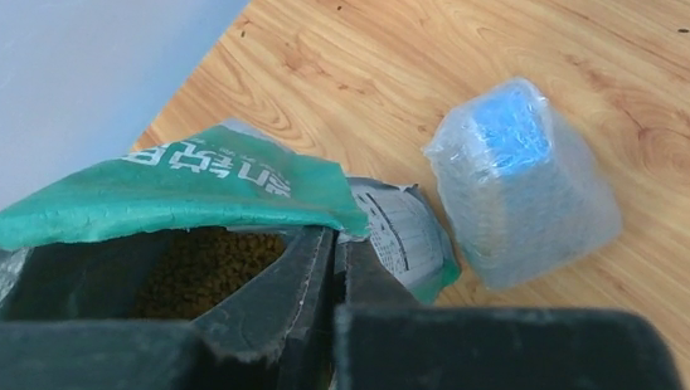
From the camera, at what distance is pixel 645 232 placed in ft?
1.28

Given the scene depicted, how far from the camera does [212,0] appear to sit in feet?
2.03

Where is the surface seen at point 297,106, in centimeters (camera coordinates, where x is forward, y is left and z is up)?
(54.5, 4.7, 9.0)

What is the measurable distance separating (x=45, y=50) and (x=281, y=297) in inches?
21.60

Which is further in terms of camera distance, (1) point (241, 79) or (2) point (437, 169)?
(1) point (241, 79)

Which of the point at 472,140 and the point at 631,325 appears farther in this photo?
the point at 472,140

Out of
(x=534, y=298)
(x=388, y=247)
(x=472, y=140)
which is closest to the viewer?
(x=472, y=140)

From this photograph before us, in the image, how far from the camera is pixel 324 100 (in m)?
0.53

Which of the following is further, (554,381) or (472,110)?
(472,110)

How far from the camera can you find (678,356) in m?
0.36

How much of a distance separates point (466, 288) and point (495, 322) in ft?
1.36

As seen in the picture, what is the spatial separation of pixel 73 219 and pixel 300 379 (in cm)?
9.6

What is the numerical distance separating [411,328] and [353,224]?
0.11 m

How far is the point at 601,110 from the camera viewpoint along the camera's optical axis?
424mm

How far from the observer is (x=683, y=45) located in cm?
41.0

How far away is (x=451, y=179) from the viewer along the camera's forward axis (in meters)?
0.26

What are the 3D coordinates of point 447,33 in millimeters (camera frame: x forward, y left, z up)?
(497, -97, 152)

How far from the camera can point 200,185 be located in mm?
160

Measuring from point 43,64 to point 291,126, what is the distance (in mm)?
256

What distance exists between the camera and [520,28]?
46.8 cm

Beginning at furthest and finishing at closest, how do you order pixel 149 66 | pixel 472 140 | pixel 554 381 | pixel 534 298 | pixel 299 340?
1. pixel 149 66
2. pixel 534 298
3. pixel 472 140
4. pixel 299 340
5. pixel 554 381

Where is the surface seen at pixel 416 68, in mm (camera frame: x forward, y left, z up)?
(501, -67, 119)

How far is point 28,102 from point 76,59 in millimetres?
64
